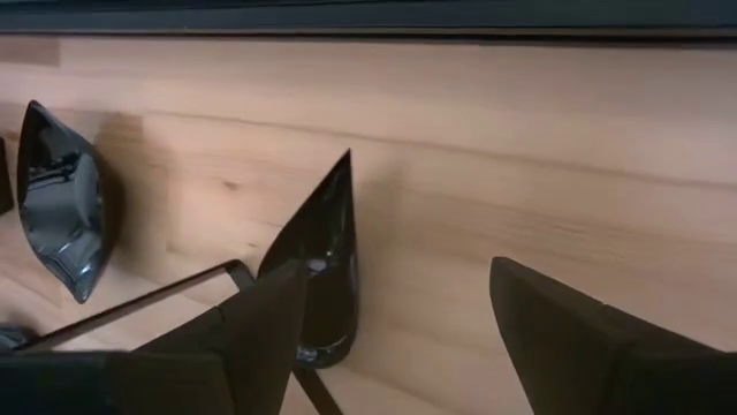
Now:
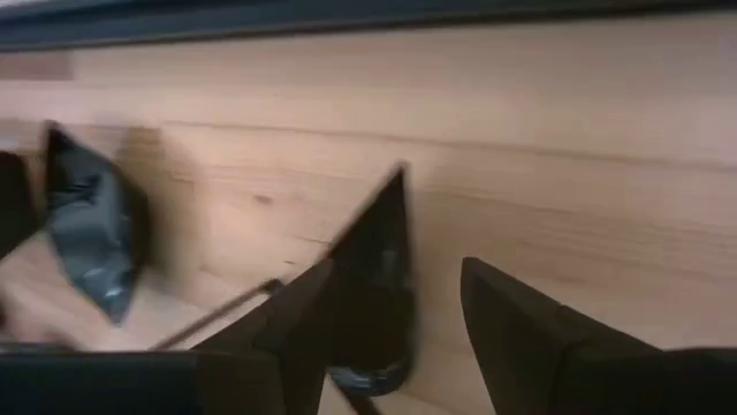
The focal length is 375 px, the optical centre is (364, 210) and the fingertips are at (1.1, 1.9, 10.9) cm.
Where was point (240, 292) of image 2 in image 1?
[200, 270]
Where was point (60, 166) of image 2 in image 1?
[41, 142]
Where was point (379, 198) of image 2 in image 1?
[323, 183]
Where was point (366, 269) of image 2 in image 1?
[315, 245]
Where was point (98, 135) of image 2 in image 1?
[81, 119]
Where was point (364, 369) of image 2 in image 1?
[313, 345]
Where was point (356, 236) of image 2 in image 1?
[303, 218]
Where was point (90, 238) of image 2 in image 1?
[63, 217]
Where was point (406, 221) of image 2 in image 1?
[352, 207]
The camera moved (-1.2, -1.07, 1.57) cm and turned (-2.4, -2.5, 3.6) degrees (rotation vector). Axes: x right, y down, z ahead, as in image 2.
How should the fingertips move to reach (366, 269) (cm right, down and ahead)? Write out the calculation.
In image 1: (315, 245)
Lens distortion: small
Without the rotation = (315, 245) rotated by (2.4, 2.5, -3.6) degrees = (333, 232)
Parallax in y = 232 - 269 = -37 px
Pixels from centre = 232 - 210 = 22 px
Depth = (focal length · move down - pixels from centre · move ahead) / parallax = (375 · (-1.07) - 22 · 1.57) / (-37) = (-401.25 - 34.54) / (-37) = -435.79 / (-37) = 11.8 cm
Right of the camera = (x - centre x) · depth / focal length = (366 - 364) · 11.8 / 375 = 0.1 cm
Down from the camera = (y - centre y) · depth / focal length = (269 - 210) · 11.8 / 375 = 1.9 cm
Offset = (right, down, depth) - fingertips = (0.1, 1.9, 11.8) - (1.1, 1.9, 10.9) = (-1.0, 0.0, 0.9) cm
Between the fingers? maybe
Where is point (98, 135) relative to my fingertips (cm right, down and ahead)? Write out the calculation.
In image 1: (81, 119)
Lens distortion: small
Without the rotation = (81, 119) rotated by (2.4, 2.5, -3.6) degrees = (98, 123)
Parallax in y = 123 - 135 = -12 px
Pixels from centre = 123 - 210 = -87 px
Depth = (focal length · move down - pixels from centre · move ahead) / parallax = (375 · (-1.07) - (-87) · 1.57) / (-12) = (-401.25 - (-136.59)) / (-12) = -264.66 / (-12) = 22.1 cm
Right of the camera ≈ -15.9 cm
Down from the camera ≈ -4.5 cm
Offset = (right, down, depth) - fingertips = (-15.9, -4.5, 22.1) - (1.1, 1.9, 10.9) = (-17.0, -6.4, 11.2) cm
Between the fingers? no
